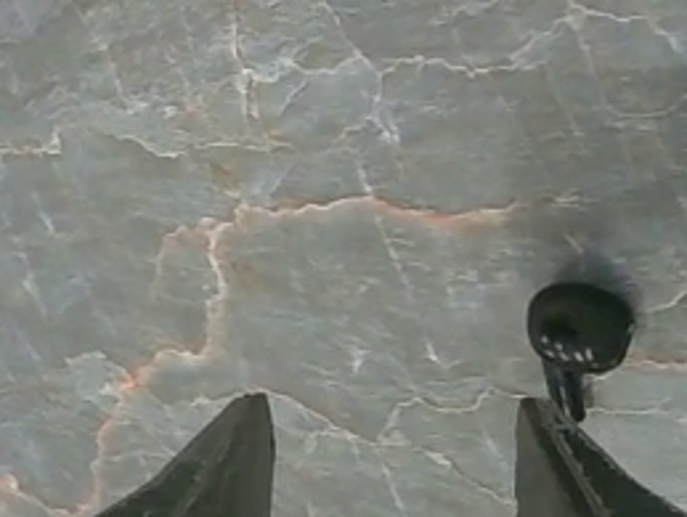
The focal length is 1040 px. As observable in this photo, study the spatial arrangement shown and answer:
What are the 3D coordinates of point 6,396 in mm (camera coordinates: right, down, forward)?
(-104, 43, 326)

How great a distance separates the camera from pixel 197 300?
24.8cm

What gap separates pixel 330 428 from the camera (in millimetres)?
238

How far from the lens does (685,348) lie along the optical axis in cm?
17.2

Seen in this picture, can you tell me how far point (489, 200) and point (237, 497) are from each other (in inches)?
3.54

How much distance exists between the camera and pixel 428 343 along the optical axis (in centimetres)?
20.8

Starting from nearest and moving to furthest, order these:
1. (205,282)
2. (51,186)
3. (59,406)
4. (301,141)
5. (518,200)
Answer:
(518,200)
(301,141)
(205,282)
(51,186)
(59,406)

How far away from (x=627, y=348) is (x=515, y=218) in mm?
30

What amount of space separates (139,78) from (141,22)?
1.3 cm

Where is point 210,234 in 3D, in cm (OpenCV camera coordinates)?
(-2.9, -0.5, 23.4)

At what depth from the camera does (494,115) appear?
0.177 metres

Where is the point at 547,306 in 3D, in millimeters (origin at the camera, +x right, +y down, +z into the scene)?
(35, 8, 176)

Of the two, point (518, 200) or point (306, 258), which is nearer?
point (518, 200)

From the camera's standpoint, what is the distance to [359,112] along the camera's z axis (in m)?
0.194

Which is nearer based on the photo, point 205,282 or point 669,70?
point 669,70

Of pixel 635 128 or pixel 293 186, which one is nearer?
pixel 635 128

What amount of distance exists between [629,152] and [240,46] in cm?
8.2

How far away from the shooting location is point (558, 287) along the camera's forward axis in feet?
0.580

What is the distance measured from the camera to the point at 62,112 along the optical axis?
248mm

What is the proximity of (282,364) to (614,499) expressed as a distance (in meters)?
0.144

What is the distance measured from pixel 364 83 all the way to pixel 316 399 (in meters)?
0.079

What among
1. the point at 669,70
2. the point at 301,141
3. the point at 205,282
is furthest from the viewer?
the point at 205,282

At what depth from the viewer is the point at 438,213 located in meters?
0.192
